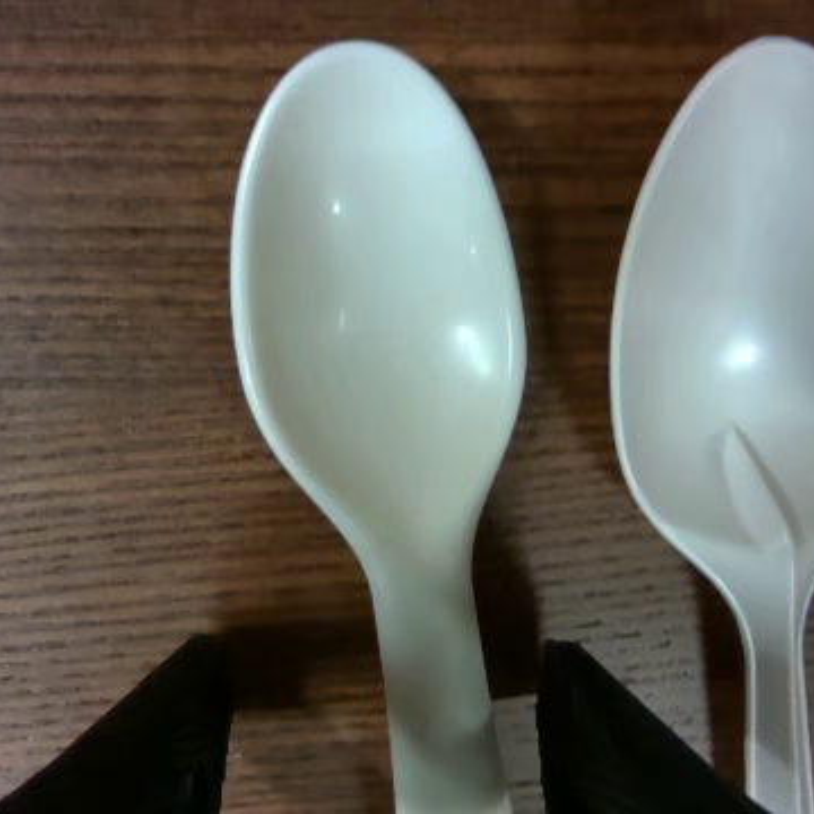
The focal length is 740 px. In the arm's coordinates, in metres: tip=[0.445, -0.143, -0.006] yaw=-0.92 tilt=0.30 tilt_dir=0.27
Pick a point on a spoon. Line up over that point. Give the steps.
Spoon: at (767, 290)
Where the gripper would land: (380, 673)
Error right in the picture ~ 0.043 m
Error up in the picture ~ 0.049 m
Picture right, in the arm's axes = (cos(yaw), sin(yaw)) = (cos(-0.92), sin(-0.92)) = (0.606, -0.796)
Picture up, in the arm's axes = (-sin(yaw), cos(yaw)) = (0.796, 0.606)
Move = error right * picture right + error up * picture up = 0.043 * (0.606, -0.796) + 0.049 * (0.796, 0.606) = (0.065, -0.005) m
Goal = tip + move = (0.445, -0.143) + (0.065, -0.005) = (0.510, -0.148) m
Length of the move = sqrt(0.065**2 + (-0.005)**2) = 0.065 m
Lined up before the move (within 0.02 m)? 0.065 >= 0.02, so no
